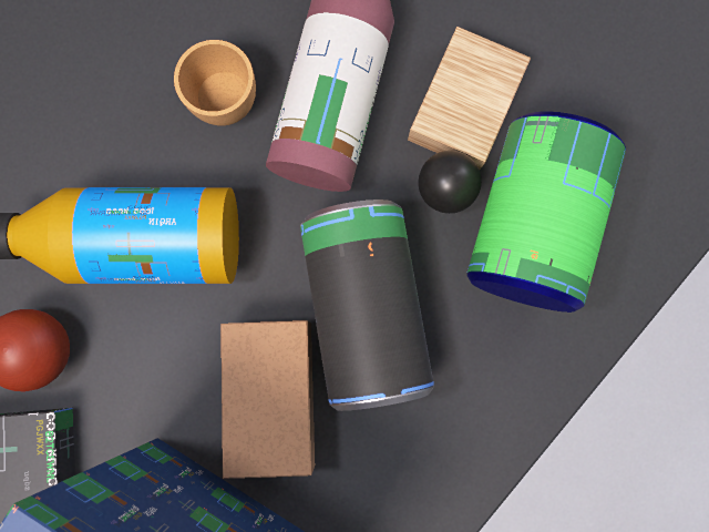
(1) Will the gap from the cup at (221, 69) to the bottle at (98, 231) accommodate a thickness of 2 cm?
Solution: Yep
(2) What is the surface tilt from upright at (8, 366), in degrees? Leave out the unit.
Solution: 68
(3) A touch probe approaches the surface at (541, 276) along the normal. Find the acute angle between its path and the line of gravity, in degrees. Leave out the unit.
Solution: 0
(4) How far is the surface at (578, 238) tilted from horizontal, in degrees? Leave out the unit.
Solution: 25
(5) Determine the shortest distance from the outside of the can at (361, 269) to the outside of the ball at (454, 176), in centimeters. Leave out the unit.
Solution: 2
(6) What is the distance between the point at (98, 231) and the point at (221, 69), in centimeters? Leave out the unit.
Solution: 15
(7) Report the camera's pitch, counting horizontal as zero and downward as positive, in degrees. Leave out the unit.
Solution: 83
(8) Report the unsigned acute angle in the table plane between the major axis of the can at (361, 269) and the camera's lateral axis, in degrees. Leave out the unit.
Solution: 80
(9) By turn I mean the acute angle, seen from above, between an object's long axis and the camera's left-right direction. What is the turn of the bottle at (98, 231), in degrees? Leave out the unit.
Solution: 0
